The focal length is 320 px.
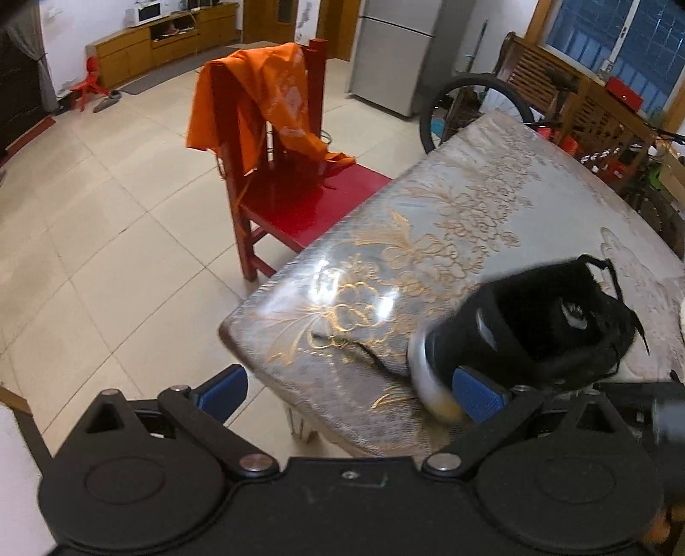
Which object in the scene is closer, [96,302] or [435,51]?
[96,302]

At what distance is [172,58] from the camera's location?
224.2 centimetres

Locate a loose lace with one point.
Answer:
[368,355]

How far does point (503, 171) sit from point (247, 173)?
0.637 metres

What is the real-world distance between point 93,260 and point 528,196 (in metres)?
1.530

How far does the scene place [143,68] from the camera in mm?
2058

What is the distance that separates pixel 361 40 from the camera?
1686 mm

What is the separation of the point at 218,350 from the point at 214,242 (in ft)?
1.535

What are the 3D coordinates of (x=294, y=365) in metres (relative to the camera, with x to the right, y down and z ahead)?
(-0.046, 0.059, 0.255)

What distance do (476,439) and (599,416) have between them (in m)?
0.047

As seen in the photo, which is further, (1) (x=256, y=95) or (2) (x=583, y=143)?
(2) (x=583, y=143)

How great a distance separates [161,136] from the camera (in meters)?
1.563

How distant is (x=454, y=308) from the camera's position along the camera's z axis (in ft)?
1.016

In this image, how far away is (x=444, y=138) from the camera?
1.762 metres

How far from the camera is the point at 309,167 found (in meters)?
0.882

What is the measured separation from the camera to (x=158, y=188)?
131.7 cm

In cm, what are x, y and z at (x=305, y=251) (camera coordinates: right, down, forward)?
(-4.6, -4.3, 31.9)
